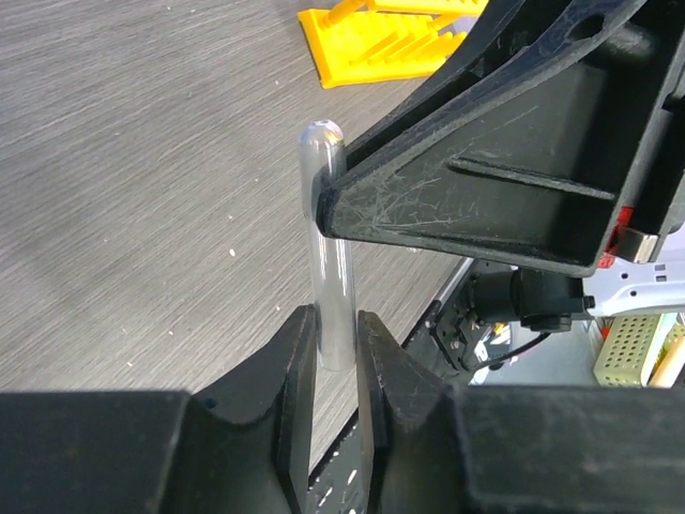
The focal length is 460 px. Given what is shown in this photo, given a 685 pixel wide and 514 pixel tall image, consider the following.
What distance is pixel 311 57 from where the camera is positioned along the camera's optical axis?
47.4cm

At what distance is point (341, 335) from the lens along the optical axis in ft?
0.45

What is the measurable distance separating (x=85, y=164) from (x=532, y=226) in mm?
295

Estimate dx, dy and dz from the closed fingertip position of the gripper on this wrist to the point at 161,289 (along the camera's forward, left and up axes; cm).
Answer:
(18.4, 12.8, -0.5)

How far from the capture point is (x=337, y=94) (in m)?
0.49

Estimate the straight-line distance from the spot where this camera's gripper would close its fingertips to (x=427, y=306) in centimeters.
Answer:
40.2

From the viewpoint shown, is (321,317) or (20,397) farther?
(321,317)

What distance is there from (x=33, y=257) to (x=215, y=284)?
0.12 meters

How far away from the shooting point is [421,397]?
76 millimetres

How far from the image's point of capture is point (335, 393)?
0.43m

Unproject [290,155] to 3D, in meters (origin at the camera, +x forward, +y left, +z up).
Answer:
(0.435, 0.049, 0.095)

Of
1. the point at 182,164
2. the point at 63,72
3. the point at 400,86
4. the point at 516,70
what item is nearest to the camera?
the point at 516,70

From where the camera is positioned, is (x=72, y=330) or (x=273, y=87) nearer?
(x=72, y=330)

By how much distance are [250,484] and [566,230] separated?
11.7 cm

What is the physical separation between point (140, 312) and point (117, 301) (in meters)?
0.02

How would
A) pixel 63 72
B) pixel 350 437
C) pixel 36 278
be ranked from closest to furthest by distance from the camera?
pixel 36 278 → pixel 63 72 → pixel 350 437

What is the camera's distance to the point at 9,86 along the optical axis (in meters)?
0.29

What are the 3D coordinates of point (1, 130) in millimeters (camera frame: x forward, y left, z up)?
(282, 211, 78)

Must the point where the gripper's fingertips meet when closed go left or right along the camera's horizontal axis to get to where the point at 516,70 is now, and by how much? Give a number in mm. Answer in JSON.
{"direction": "right", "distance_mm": 47}

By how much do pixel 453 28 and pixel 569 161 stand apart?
2.089 feet

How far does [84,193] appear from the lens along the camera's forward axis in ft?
1.01

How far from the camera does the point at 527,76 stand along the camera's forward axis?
0.368 feet

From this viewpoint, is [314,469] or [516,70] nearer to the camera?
[516,70]

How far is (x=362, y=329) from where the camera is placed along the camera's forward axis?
0.12 meters

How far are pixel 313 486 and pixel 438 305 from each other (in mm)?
248

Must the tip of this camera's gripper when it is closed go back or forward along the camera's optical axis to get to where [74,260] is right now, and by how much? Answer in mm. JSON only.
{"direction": "forward", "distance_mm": 149}

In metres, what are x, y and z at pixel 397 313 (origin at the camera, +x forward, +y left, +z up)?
(0.500, -0.059, -0.061)
